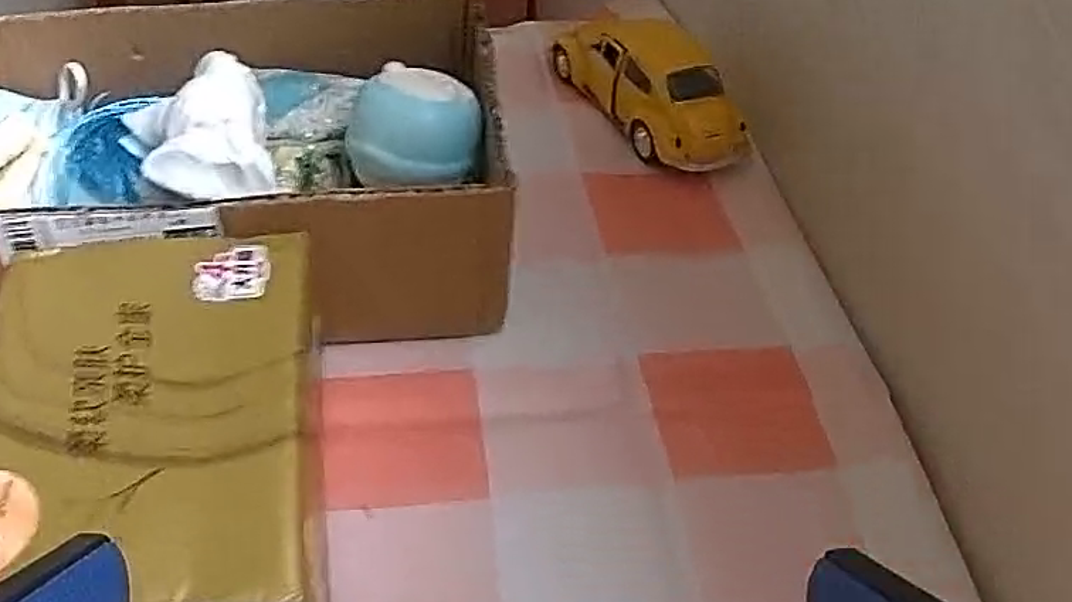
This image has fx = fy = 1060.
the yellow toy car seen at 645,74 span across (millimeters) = 50
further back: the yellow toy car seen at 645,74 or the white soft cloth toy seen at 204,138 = yellow toy car
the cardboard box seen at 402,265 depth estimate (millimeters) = 336
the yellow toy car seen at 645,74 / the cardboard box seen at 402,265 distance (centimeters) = 16.5
